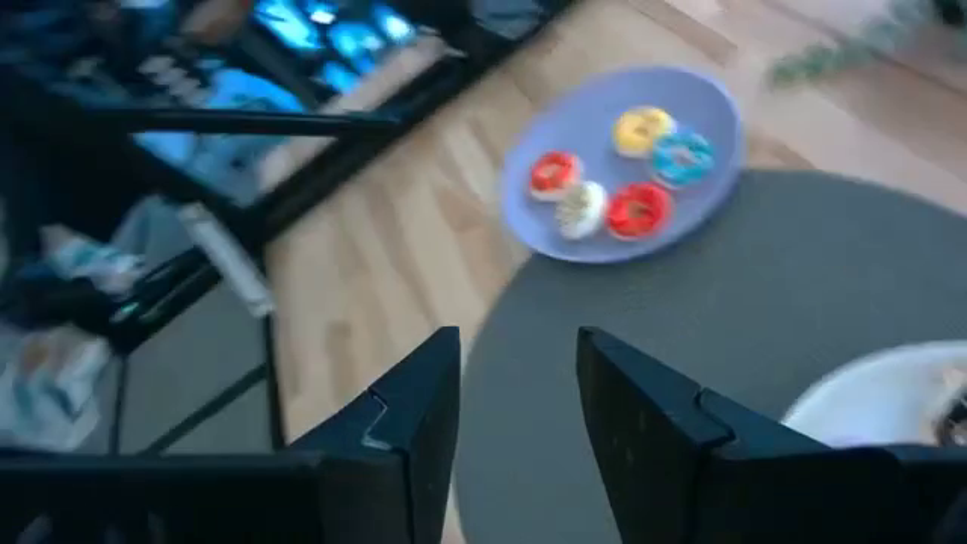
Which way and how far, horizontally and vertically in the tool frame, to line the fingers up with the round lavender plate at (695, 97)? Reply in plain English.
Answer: The sideways and vertical offset from the gripper's axis to the round lavender plate at (695, 97) is 16.1 cm right and 4.9 cm up.
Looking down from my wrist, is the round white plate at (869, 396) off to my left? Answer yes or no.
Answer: no
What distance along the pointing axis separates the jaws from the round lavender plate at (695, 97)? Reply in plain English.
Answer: The approach depth from the fingertips to the round lavender plate at (695, 97) is about 32.4 cm.
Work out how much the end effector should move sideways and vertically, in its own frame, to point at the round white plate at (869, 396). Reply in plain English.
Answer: The alignment correction needed for the round white plate at (869, 396) in the gripper's own frame is 19.8 cm right and 9.9 cm down.
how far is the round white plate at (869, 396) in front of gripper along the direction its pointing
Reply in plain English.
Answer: Measured along the approach axis, the fingertips are short of the round white plate at (869, 396) by 12.6 cm.
